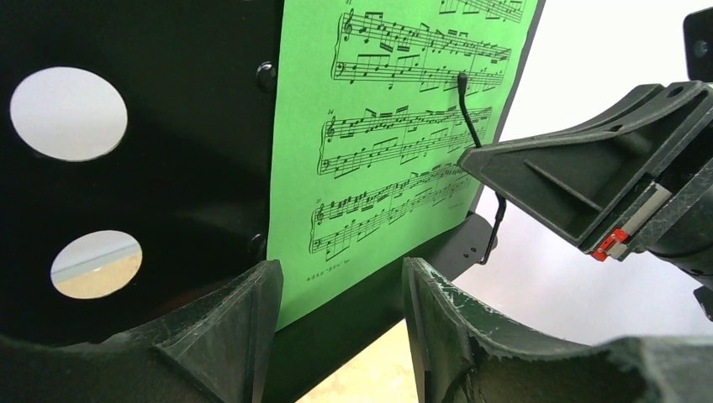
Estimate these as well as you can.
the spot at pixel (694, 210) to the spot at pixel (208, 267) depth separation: 5.1 centimeters
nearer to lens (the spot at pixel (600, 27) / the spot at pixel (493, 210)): the spot at pixel (600, 27)
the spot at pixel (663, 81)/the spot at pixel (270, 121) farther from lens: the spot at pixel (663, 81)
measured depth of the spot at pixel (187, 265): 12.8 centimeters
